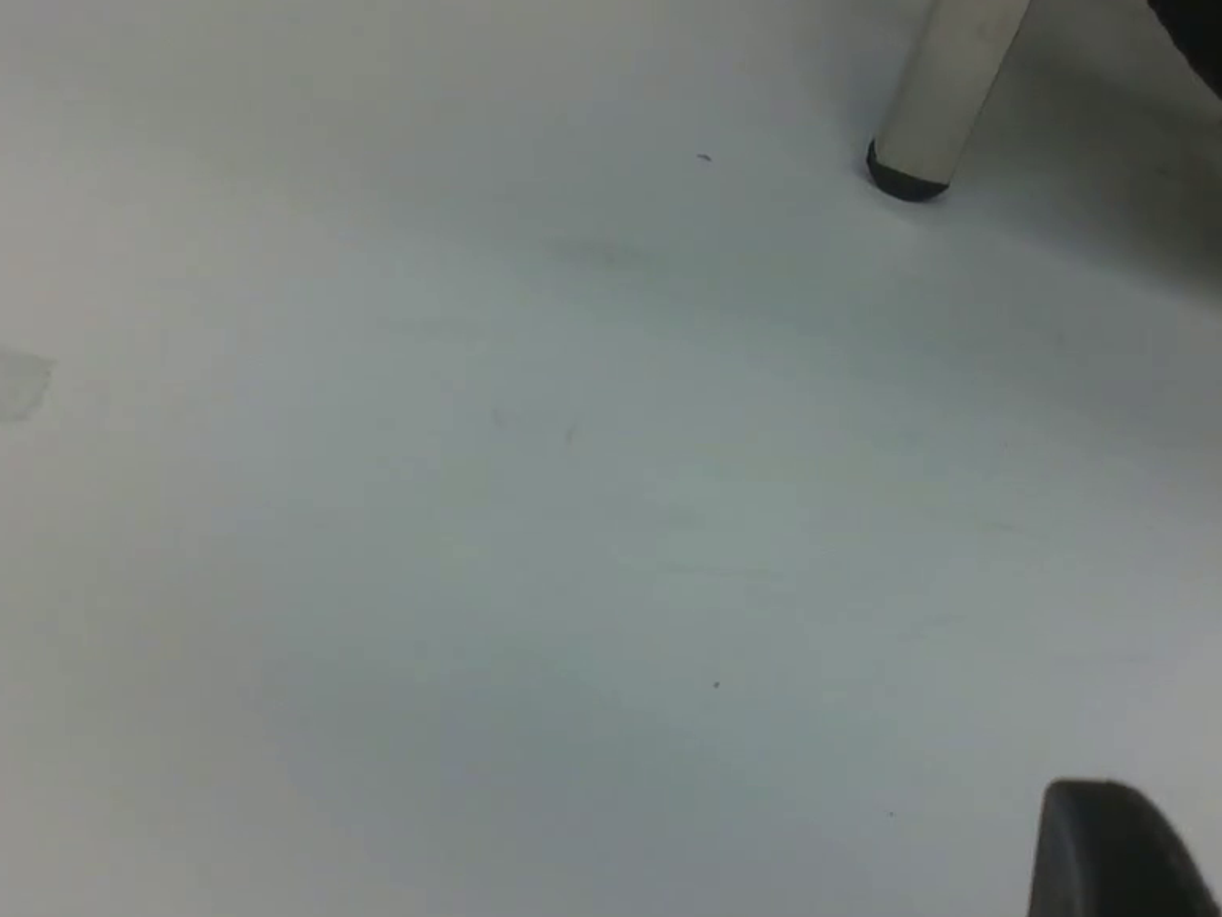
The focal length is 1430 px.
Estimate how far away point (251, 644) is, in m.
0.219
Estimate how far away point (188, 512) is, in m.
0.232
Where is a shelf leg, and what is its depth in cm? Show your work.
Pixel: (949, 75)
Edges: (912, 45), (993, 82)
Size in pixels = √((993 − 912)² + (82 − 45)²) = 89 px
Physical size ≈ 2.0 cm
Distance = focal length × physical size / size in pixels = 1430 × 2.0 / 89 = 32.1 cm
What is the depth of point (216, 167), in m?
0.289
